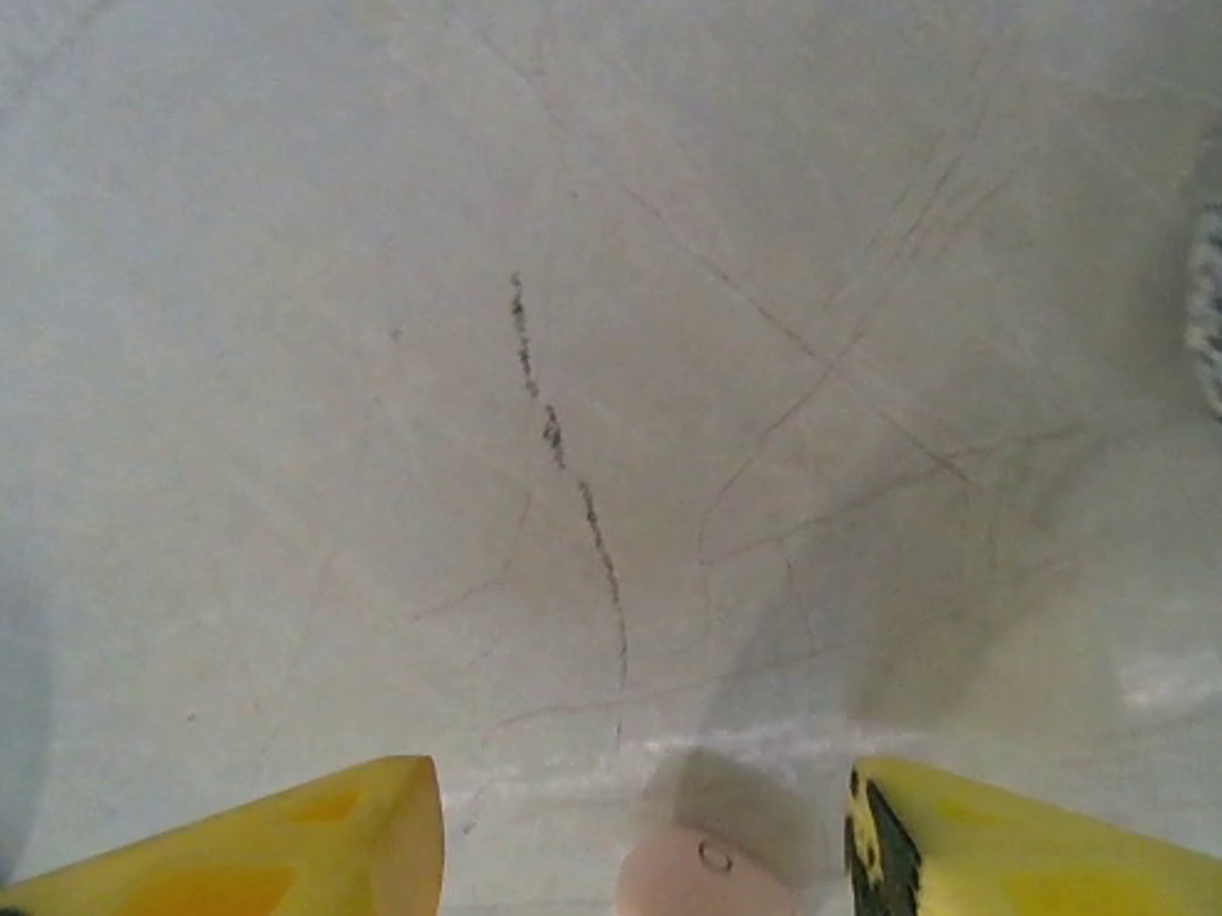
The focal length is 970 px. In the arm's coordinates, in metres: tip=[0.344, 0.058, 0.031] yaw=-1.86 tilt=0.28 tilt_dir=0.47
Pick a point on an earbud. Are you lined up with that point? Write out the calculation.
Earbud: at (707, 914)
Spot straight below the gripper: (671, 719)
Offset right in the image ≈ 0.005 m
Offset up in the image ≈ -0.018 m
Image right, in the arm's axes = (cos(yaw), sin(yaw)) = (cos(-1.86), sin(-1.86)) = (-0.285, -0.958)
Image up, in the arm's axes = (-sin(yaw), cos(yaw)) = (0.958, -0.285)
Move = offset right × image right + offset up × image up = 0.005 × (-0.285, -0.958) + (-0.018) × (0.958, -0.285) = (-0.019, 0.000) m
New position = tip + move = (0.344, 0.058) + (-0.019, 0.000) = (0.325, 0.058) m
Distance to move = √((-0.019)² + 0.000²) = 0.019 m
Lined up (within 0.02 m)? 0.019 < 0.02, so yes
